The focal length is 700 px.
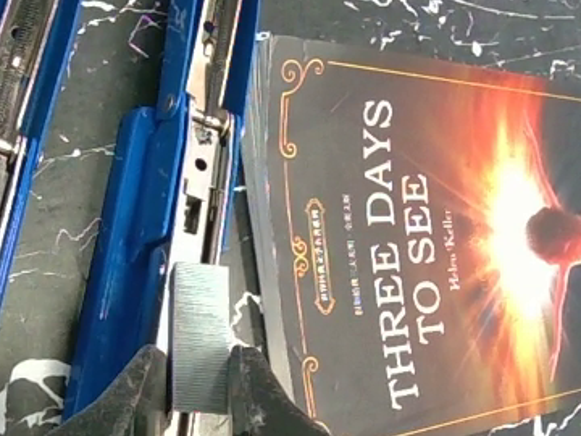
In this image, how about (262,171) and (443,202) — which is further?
(443,202)

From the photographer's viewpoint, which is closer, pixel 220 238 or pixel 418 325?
pixel 220 238

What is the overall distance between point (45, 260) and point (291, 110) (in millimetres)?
95

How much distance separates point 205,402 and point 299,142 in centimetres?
11.9

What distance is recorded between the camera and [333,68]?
0.808ft

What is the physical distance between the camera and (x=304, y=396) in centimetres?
22.5

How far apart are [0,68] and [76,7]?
0.094ft

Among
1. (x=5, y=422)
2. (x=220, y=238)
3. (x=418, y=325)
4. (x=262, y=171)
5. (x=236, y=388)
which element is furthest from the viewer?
(x=418, y=325)

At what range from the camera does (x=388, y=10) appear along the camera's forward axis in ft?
1.003

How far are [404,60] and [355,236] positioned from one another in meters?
0.068

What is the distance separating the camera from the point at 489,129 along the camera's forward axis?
0.987 ft

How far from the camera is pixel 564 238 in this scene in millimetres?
326

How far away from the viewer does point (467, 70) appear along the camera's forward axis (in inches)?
11.28

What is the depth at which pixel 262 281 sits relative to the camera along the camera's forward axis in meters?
0.233

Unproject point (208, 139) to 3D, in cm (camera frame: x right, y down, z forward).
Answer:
(-2.4, -2.3, 20.6)

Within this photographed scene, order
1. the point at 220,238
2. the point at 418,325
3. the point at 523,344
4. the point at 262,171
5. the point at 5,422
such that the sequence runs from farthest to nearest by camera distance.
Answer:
the point at 523,344
the point at 418,325
the point at 262,171
the point at 220,238
the point at 5,422

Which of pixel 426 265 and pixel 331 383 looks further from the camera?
pixel 426 265

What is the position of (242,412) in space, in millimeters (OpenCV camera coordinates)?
(-7, 29, 101)

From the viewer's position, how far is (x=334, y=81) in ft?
0.810

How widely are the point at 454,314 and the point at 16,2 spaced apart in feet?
0.619

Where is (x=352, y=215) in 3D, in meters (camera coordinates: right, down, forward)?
(0.021, 0.000, 0.252)

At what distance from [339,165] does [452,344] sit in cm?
8.3

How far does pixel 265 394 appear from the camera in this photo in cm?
11.0
